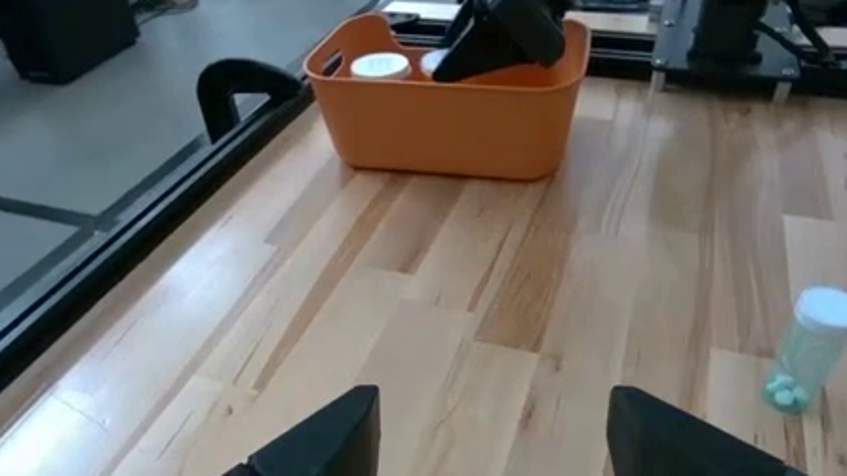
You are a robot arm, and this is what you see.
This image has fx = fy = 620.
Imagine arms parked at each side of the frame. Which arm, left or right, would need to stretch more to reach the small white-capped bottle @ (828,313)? left
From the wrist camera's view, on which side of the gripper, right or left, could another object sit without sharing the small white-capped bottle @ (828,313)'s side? left
